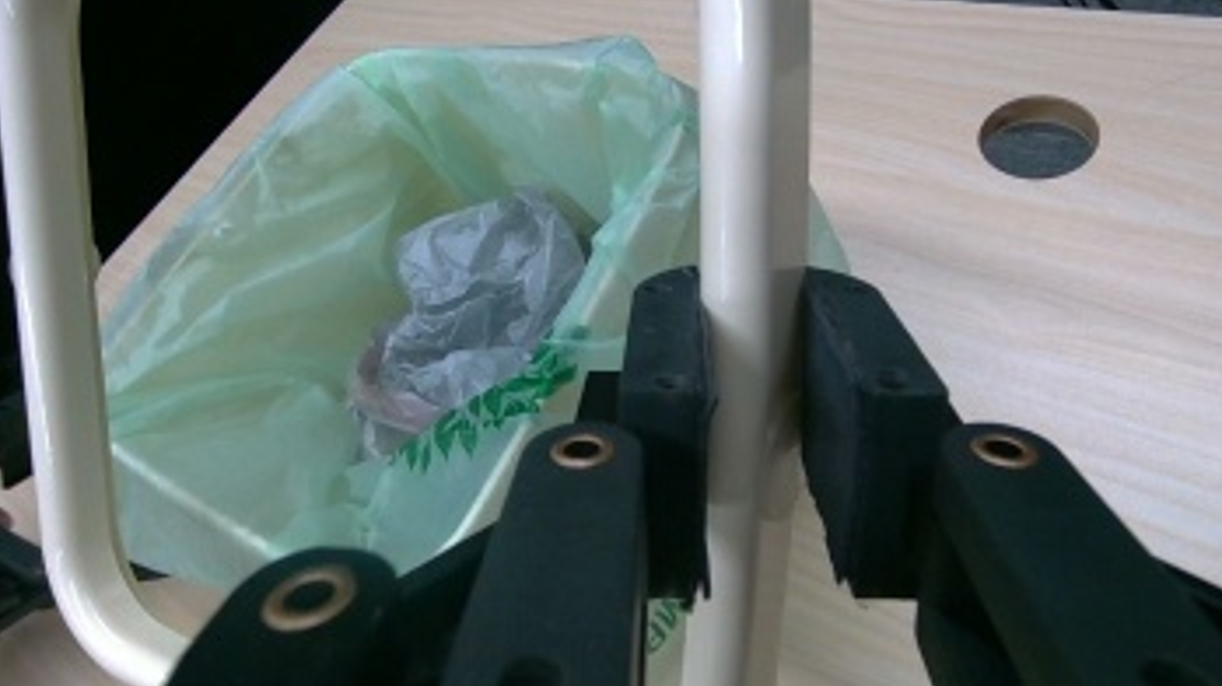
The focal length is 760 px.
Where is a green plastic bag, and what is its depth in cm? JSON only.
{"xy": [432, 131], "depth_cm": 28.1}
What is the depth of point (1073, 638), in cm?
4.9
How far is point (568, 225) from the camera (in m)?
0.268
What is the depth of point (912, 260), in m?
0.327
